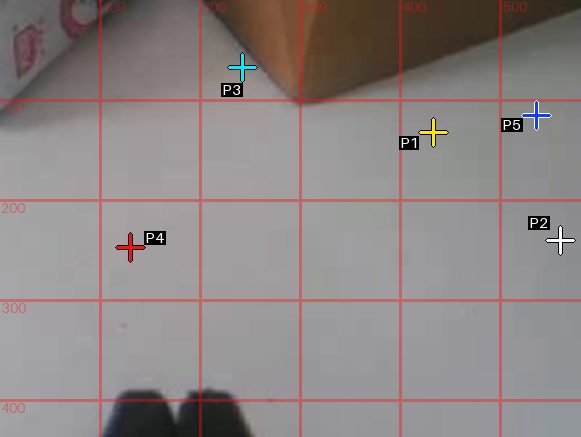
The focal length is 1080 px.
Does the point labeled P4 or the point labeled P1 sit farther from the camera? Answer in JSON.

{"result": "point labeled P1"}

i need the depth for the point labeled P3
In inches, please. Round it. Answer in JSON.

{"result_in": 14}

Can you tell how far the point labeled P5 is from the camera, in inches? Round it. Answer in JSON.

{"result_in": 14}

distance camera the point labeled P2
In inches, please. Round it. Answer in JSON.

{"result_in": 13}

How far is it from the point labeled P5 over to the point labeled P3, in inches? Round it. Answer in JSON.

{"result_in": 4}

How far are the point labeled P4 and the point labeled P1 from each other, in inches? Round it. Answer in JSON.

{"result_in": 4}

